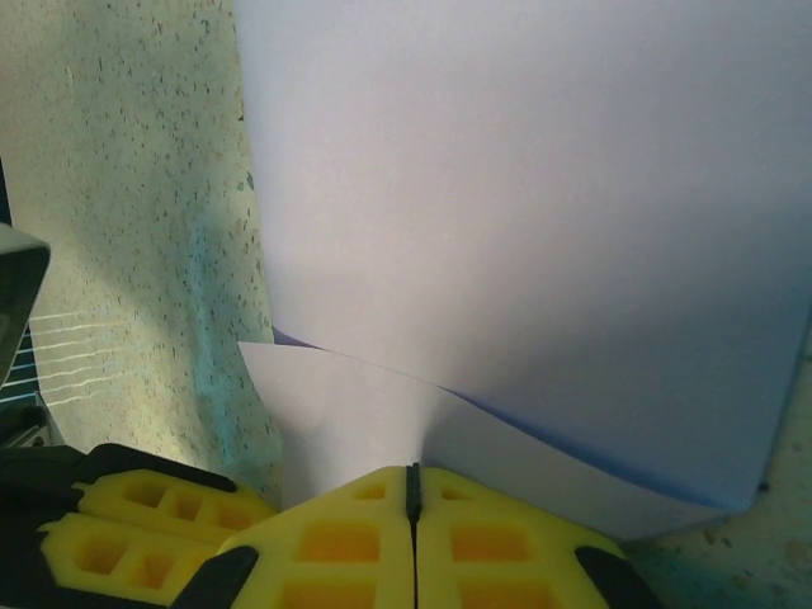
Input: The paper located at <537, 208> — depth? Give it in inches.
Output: 2.7 in.
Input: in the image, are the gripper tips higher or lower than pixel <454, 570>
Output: Higher.
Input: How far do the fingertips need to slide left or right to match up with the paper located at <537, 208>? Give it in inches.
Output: 0.6 in right.
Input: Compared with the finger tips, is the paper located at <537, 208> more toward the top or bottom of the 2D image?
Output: Top.
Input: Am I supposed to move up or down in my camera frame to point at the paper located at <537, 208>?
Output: Up.
